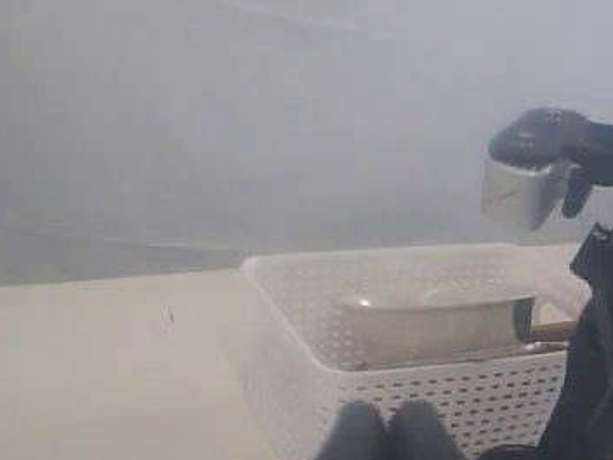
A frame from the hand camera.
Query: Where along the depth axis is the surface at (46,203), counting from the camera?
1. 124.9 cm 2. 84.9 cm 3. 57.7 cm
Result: 2
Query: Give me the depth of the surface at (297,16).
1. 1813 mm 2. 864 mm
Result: 2
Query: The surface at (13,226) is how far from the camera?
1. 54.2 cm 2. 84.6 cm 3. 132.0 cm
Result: 2
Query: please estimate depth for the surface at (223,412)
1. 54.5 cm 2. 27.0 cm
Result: 1
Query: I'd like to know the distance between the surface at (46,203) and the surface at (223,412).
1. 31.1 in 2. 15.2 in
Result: 2
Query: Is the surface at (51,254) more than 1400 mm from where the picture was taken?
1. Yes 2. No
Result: 2
